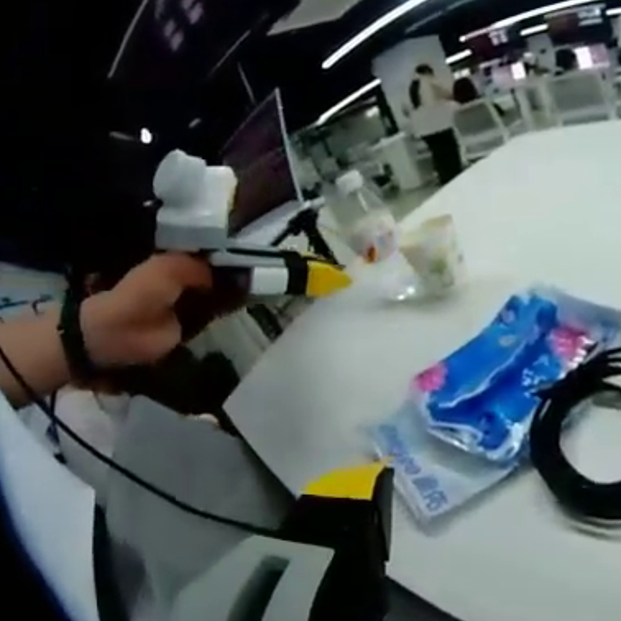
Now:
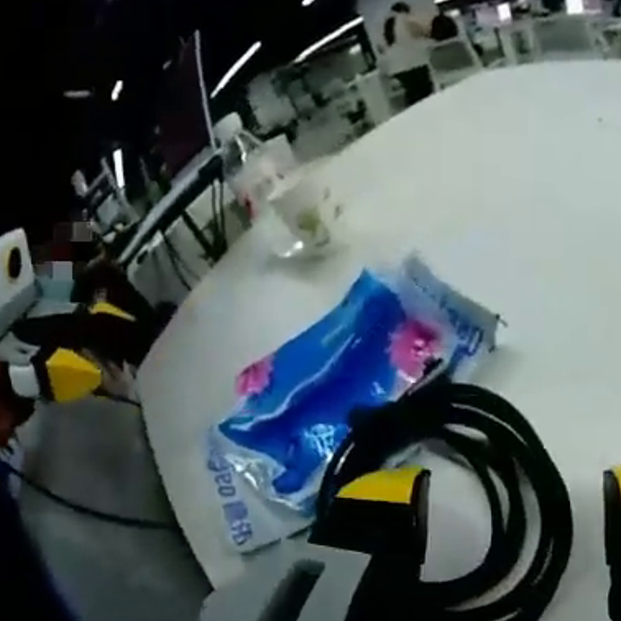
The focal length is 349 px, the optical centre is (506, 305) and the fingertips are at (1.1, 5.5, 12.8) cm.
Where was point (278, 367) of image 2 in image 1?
[452, 369]
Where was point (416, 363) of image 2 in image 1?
[574, 352]
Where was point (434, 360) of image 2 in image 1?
[591, 345]
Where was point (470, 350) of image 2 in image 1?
[610, 339]
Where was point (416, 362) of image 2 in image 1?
[573, 351]
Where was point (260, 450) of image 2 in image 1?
[461, 423]
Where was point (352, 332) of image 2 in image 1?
[531, 332]
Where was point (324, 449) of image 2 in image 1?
[515, 415]
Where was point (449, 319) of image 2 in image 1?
[593, 320]
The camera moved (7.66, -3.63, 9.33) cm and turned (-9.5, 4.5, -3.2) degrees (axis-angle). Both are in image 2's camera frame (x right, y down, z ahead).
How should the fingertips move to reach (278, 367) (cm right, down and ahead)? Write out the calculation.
Match in image 1: (452, 369)
Lens distortion: too large to triangulate
Depth ≈ 18.2 cm
Right of the camera ≈ -14.3 cm
Down from the camera ≈ 3.9 cm
From the fingertips = (right, down, depth) - fingertips = (-14.3, 3.9, 18.2) - (1.1, 5.5, 12.8) = (-15.4, -1.6, 5.4) cm
Is that point where the fingertips would close? no
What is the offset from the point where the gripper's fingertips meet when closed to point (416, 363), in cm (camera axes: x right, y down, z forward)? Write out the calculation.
Match in image 1: (574, 352)
Lens distortion: small
Corrected for the turn = (574, 352) rotated by (9.5, -4.5, 3.2) degrees = (544, 297)
Disparity in x = 544 - 416 = 128 px
Pixels from centre = 544 - 506 = 38 px
Depth = (focal length * move right - pixels from centre * move ahead) / disparity = (349 * 7.66 - 38 * 9.33) / 128 = (2673.34 - 354.54) / 128 = 2318.8 / 128 = 18.1 cm
Right of the camera ≈ -4.8 cm
Down from the camera ≈ 3.1 cm
From the fingertips = (right, down, depth) - fingertips = (-4.8, 3.1, 18.1) - (1.1, 5.5, 12.8) = (-5.9, -2.4, 5.3) cm
Is that point where the fingertips would close? no
